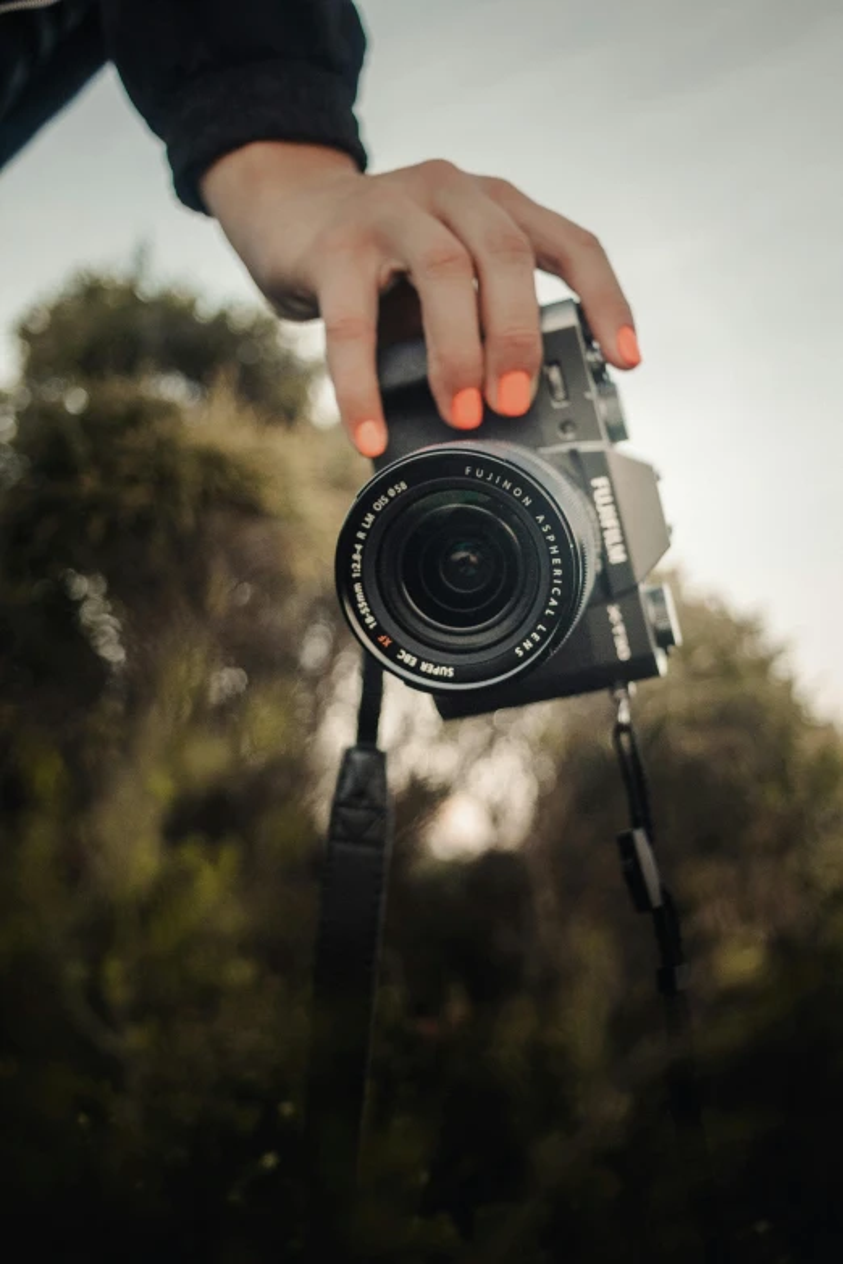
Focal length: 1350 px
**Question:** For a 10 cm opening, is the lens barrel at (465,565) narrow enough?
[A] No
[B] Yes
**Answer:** B

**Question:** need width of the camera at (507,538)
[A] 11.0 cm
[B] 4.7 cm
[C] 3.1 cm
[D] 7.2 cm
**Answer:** A

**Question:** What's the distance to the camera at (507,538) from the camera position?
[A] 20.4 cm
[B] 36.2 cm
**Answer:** B

